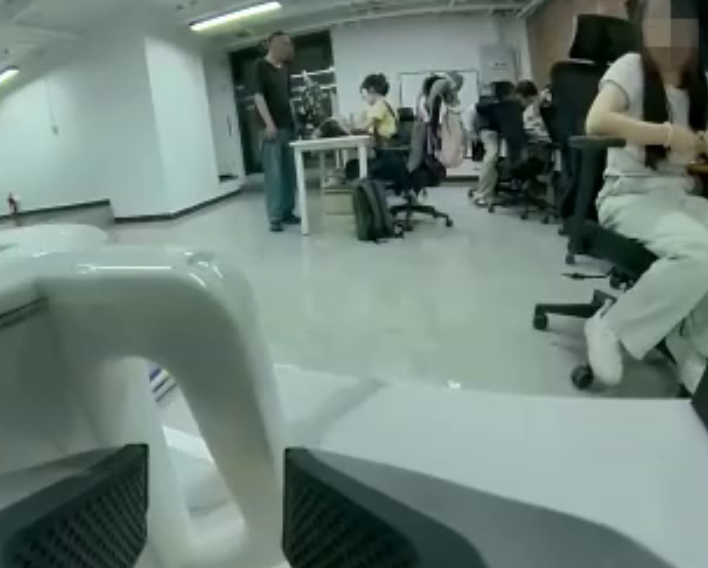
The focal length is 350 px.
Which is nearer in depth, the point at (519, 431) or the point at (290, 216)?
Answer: the point at (519, 431)
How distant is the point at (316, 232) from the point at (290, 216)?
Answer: 45 cm
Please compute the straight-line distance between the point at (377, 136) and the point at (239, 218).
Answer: 172 cm
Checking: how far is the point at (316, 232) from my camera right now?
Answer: 294 cm
